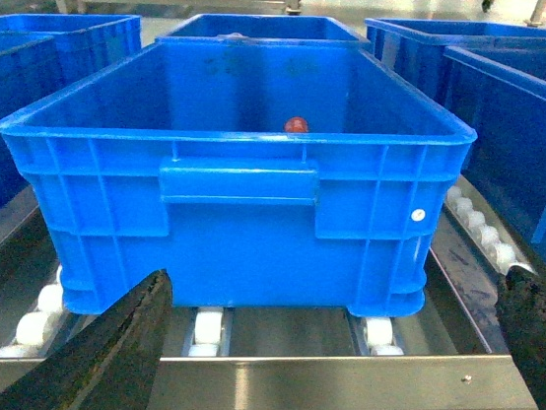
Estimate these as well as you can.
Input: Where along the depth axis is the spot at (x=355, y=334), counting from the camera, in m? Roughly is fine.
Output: Close to 0.32 metres.
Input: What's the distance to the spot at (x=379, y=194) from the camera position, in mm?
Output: Around 270 millimetres.
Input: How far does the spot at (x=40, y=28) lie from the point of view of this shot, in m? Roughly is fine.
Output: Looks like 0.98 metres.
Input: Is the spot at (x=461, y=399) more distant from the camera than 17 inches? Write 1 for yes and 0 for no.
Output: 0
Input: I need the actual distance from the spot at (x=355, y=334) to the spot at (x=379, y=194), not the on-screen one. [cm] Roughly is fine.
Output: It comes to 13 centimetres.
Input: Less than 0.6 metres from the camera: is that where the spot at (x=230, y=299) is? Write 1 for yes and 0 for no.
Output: 1
